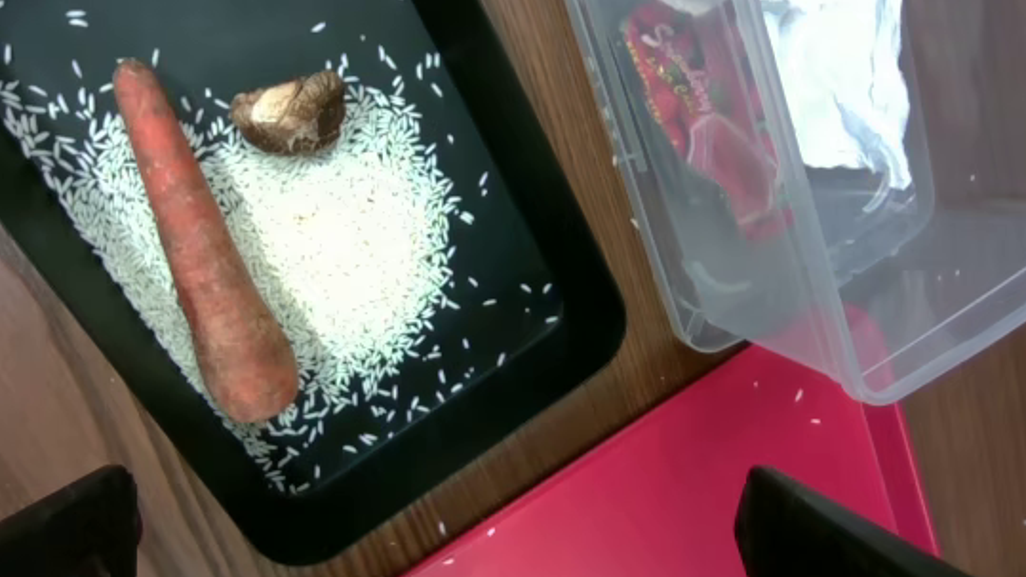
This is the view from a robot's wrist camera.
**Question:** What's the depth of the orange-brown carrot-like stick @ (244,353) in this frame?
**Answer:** 0.228 m.

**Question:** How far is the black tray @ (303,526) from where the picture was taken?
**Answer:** 0.270 m.

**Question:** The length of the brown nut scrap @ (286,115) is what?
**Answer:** 0.039 m.

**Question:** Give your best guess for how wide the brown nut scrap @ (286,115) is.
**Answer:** 0.026 m.

